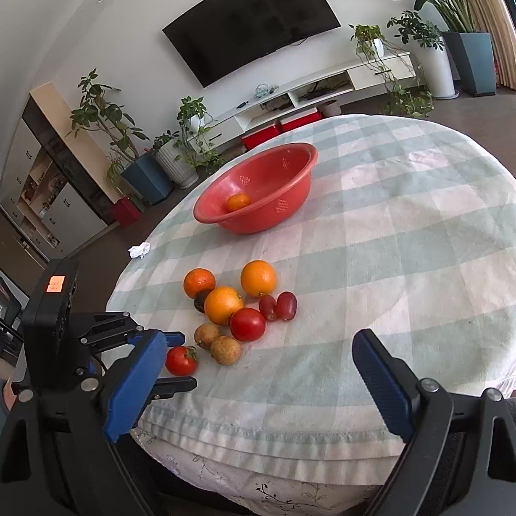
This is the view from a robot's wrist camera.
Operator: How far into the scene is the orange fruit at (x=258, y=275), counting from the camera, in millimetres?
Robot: 251mm.
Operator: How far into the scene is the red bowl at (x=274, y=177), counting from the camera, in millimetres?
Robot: 420mm.
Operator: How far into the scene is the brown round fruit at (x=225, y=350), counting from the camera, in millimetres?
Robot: 215mm.
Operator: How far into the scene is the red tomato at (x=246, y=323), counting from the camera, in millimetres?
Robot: 221mm.
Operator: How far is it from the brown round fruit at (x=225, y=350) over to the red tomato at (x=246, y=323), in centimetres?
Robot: It's about 3.0cm.
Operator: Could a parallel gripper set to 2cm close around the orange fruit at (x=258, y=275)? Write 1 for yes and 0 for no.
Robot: 0
